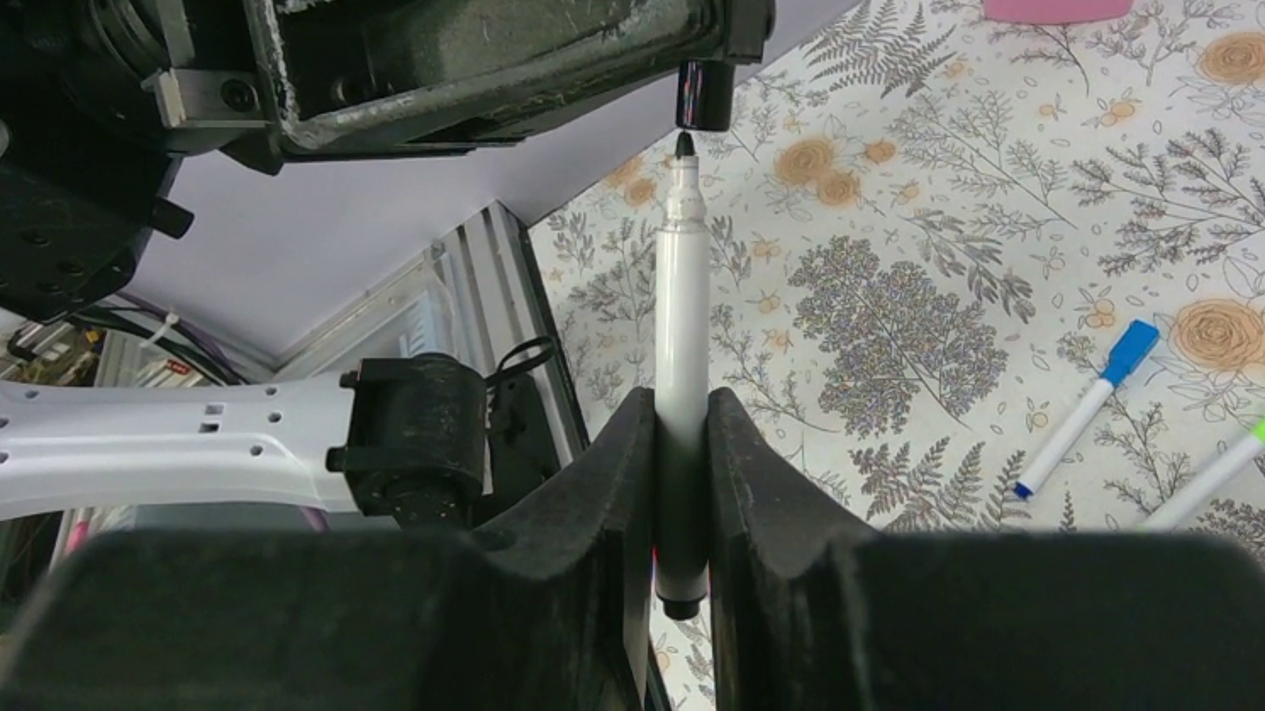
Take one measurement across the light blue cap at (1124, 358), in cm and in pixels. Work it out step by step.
Actual size: about 3.4 cm
Edge pixels: (1108, 380), (1150, 325)
Size in pixels = sqrt((1150 - 1108)^2 + (380 - 325)^2) = 69 px
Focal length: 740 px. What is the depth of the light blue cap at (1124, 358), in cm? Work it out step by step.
Distance from the camera = focal length * actual size / size in pixels = 740 * 3.4 / 69 = 36.5 cm
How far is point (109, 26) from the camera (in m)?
0.178
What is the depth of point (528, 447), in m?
0.512
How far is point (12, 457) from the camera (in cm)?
33.9
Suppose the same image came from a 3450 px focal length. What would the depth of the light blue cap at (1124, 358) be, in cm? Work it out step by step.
Distance from the camera = focal length * actual size / size in pixels = 3450 * 3.4 / 69 = 170.0 cm
